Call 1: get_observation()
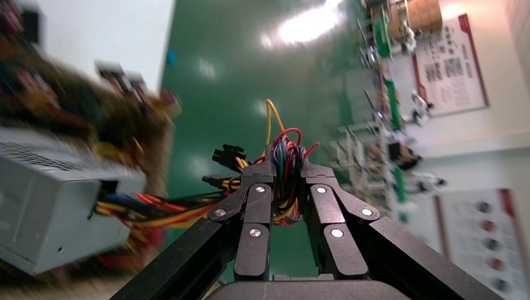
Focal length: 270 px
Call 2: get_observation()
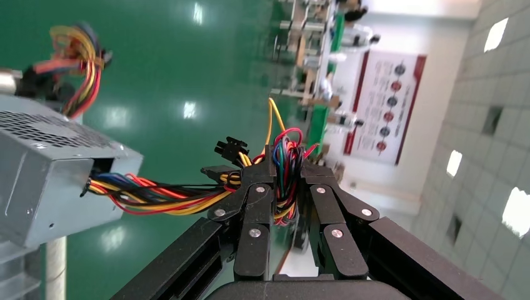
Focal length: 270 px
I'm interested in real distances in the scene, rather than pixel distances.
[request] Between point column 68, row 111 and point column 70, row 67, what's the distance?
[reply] approx. 7.8 centimetres
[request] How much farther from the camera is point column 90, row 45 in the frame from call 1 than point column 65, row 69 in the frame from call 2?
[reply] 21.4 centimetres
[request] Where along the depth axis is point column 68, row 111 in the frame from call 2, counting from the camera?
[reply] approx. 37.2 centimetres
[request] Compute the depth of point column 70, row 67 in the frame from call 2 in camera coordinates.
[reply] approx. 40.3 centimetres
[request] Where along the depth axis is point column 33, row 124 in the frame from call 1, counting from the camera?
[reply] approx. 31.9 centimetres
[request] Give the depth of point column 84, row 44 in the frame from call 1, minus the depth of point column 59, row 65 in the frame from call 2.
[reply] 20.9 centimetres
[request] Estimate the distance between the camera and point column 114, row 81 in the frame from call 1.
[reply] approx. 39.2 centimetres
